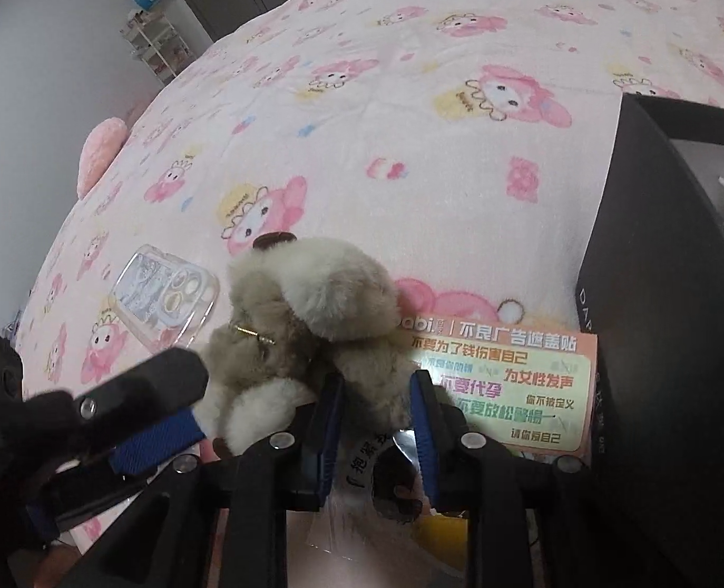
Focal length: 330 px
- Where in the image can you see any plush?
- (x=311, y=303)
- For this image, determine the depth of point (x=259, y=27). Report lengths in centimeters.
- 70.2 cm.
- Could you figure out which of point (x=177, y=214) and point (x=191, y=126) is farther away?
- Point (x=191, y=126).
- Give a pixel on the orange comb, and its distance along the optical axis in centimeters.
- Not found.
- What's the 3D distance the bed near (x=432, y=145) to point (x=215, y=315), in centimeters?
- 18.0 cm.
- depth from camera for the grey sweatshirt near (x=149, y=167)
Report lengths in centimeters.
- Grey sweatshirt not visible.
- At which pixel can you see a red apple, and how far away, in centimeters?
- Red apple not found.
